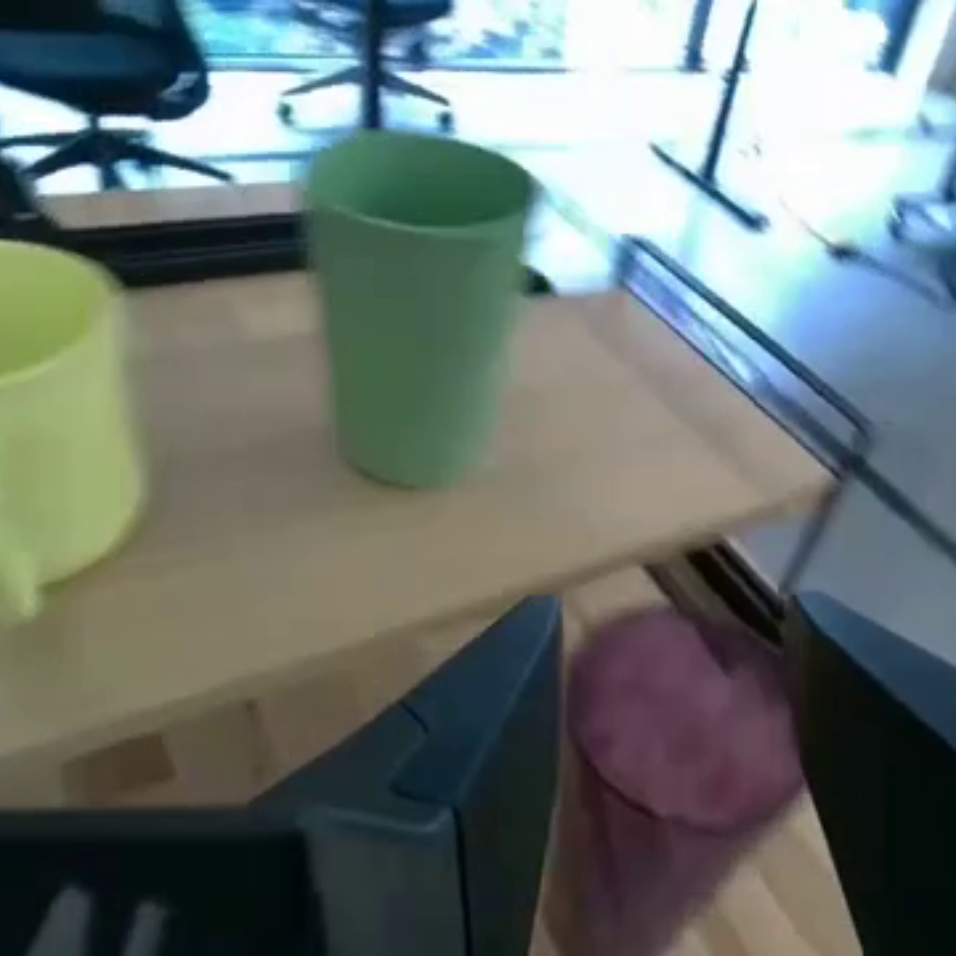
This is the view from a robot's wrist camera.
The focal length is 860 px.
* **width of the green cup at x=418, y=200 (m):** 0.069
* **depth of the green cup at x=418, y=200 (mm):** 337
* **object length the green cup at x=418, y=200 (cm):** 13.5
